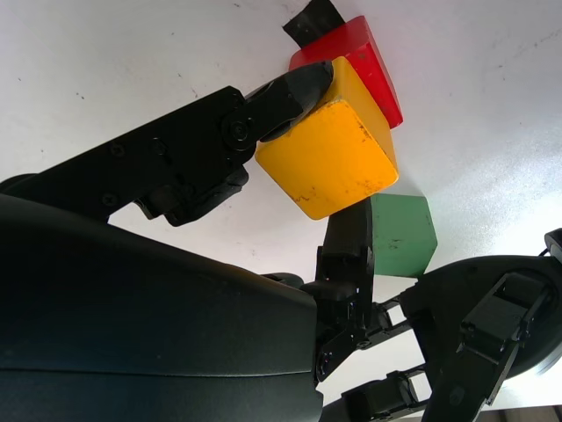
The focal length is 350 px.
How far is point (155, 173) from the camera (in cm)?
7.9
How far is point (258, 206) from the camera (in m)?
0.31
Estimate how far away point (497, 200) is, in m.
0.28
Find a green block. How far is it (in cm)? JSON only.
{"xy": [405, 239], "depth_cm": 26.1}
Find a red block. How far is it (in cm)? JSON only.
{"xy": [352, 41], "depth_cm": 16.8}
